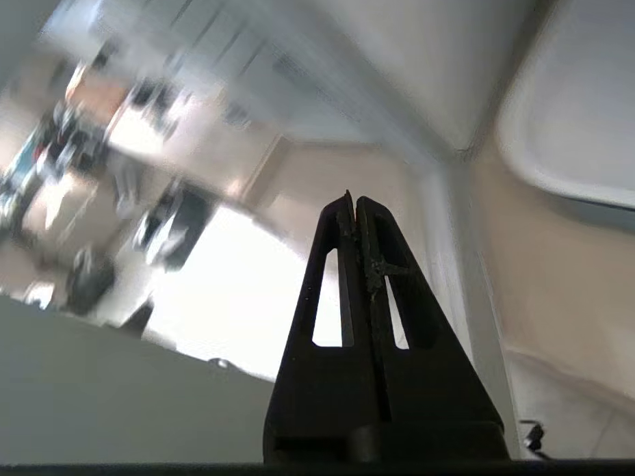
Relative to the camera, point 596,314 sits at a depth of 14.5 inches.
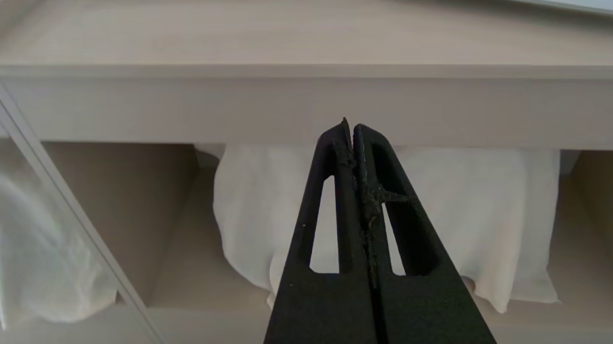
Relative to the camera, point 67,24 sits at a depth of 17.7 inches.
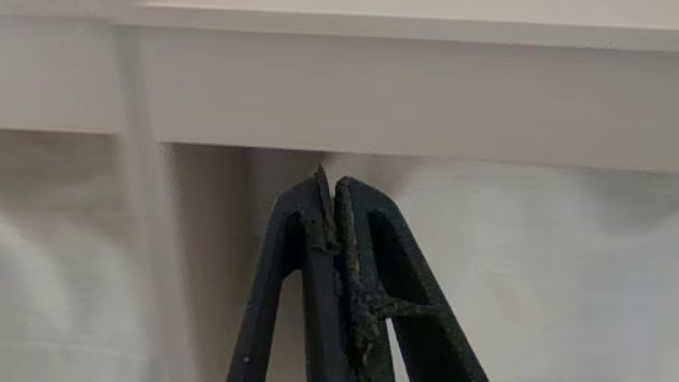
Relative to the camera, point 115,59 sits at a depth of 19.9 inches.
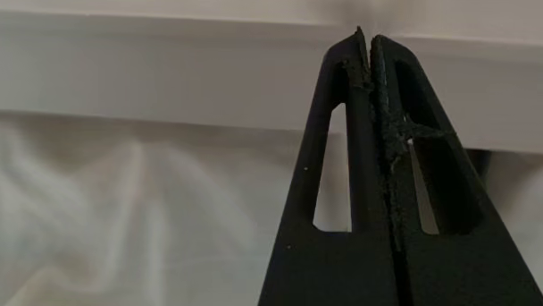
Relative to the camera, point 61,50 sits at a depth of 14.9 inches.
